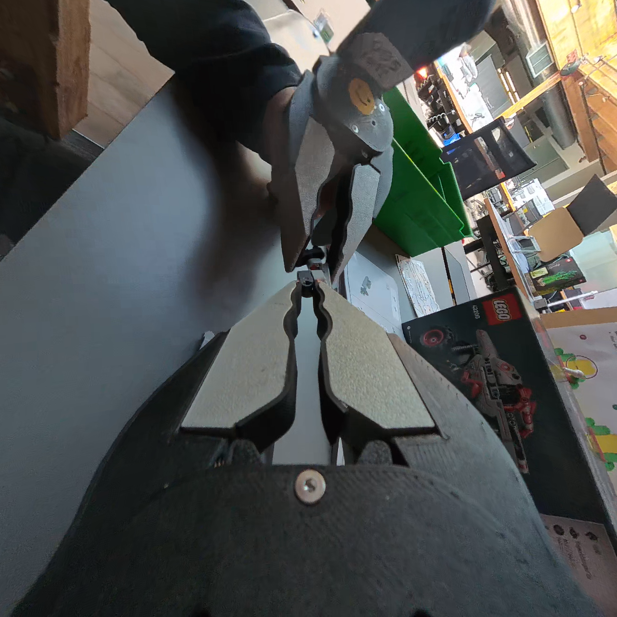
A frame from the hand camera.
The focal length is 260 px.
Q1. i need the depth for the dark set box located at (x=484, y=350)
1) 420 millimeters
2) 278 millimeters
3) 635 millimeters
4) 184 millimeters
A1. 2

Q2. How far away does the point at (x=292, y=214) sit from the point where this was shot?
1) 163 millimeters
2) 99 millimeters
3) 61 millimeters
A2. 1

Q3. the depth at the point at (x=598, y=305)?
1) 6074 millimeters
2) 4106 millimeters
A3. 2

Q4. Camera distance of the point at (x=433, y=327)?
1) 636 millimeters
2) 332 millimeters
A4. 2

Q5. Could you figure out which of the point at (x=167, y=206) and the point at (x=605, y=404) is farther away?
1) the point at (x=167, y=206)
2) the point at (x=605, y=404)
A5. 2

